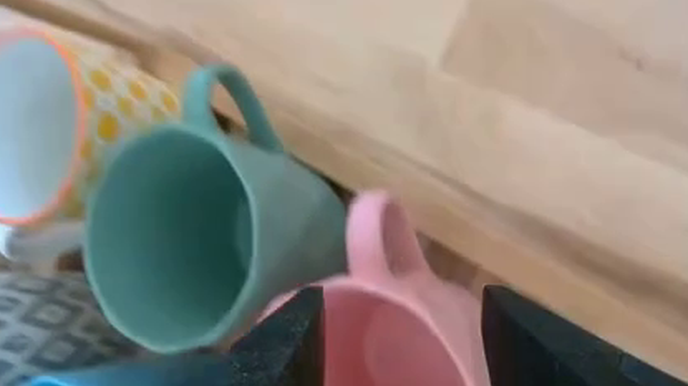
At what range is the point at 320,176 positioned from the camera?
11.20 inches

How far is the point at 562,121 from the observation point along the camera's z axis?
0.243 m

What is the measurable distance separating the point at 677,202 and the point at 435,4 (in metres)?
0.145

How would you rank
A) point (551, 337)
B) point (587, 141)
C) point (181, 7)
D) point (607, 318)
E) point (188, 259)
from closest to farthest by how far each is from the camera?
point (551, 337)
point (607, 318)
point (587, 141)
point (188, 259)
point (181, 7)

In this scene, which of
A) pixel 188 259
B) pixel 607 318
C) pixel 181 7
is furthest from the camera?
pixel 181 7

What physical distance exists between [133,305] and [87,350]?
9.3 cm

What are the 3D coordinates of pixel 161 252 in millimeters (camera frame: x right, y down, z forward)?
(-85, 28, 255)

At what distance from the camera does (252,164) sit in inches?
7.96

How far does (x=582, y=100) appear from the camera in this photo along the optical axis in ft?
0.785

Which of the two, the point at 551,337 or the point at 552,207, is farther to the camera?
the point at 552,207

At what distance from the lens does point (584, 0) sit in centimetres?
24.1

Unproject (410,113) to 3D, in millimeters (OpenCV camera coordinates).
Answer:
(34, -40, 274)

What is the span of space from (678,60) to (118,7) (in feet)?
1.088

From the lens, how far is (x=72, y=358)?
286 millimetres

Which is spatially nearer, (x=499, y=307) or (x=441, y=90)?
(x=499, y=307)

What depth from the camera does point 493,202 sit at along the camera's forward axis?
0.255 meters

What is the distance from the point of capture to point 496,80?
0.256m

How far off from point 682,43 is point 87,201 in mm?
260

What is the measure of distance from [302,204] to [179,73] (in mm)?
152

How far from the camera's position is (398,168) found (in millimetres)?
276

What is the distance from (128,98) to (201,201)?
0.193 feet

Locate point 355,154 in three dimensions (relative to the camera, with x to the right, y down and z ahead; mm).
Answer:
(6, -20, 282)

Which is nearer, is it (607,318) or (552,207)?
(607,318)
